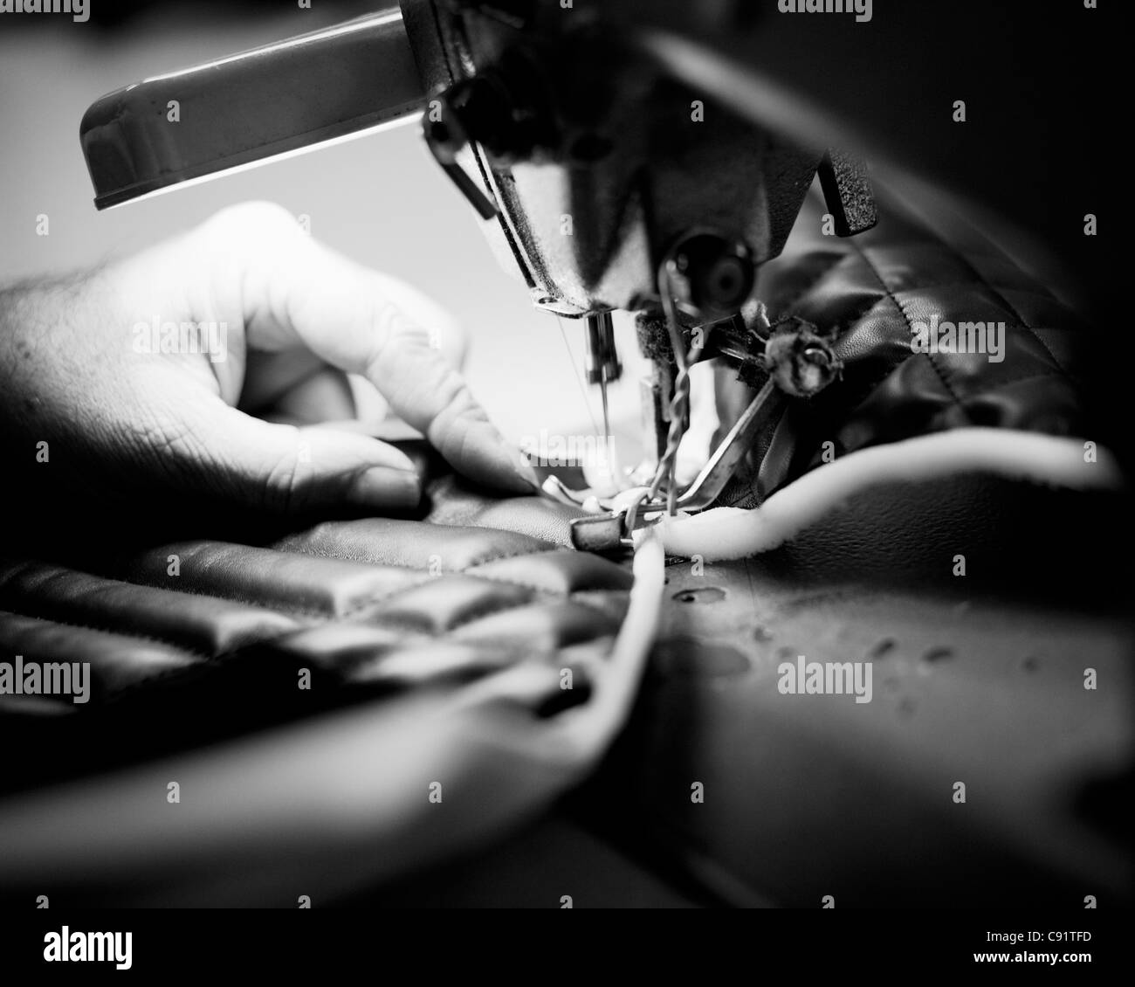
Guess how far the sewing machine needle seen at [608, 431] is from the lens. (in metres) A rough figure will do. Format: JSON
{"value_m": 0.27}
